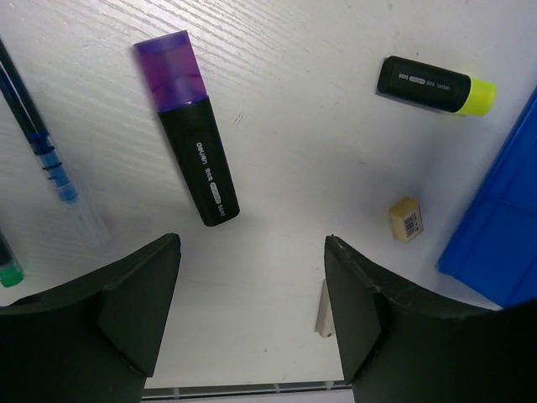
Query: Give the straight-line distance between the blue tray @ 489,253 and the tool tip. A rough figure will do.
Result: 10 inches
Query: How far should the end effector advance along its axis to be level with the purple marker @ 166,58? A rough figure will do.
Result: 3 inches
